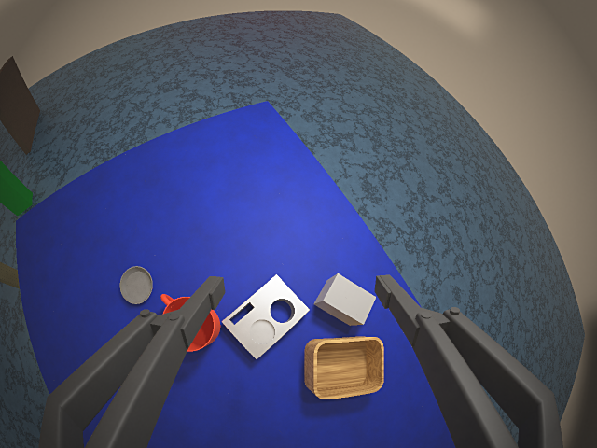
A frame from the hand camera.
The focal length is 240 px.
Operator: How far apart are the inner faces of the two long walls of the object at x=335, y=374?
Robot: 0.10 metres
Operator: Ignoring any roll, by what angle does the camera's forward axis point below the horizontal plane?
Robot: 63 degrees
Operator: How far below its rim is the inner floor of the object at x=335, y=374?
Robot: 0.06 metres
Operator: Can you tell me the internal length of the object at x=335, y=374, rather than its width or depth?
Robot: 0.13 metres
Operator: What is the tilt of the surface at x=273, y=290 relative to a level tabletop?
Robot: 0 degrees
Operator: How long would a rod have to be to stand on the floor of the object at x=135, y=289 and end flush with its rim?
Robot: 0.01 metres
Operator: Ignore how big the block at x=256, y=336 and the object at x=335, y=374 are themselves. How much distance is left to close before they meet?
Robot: 0.05 metres
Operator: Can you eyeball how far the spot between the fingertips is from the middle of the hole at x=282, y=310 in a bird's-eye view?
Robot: 0.04 metres
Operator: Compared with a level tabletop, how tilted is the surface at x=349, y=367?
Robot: 0 degrees
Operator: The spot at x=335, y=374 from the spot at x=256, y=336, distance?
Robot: 0.18 metres
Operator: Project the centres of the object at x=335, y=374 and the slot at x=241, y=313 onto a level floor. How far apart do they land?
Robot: 0.22 metres
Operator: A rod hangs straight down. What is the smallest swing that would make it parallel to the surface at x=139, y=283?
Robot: 90 degrees
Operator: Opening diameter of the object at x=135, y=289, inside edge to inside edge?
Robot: 0.07 metres
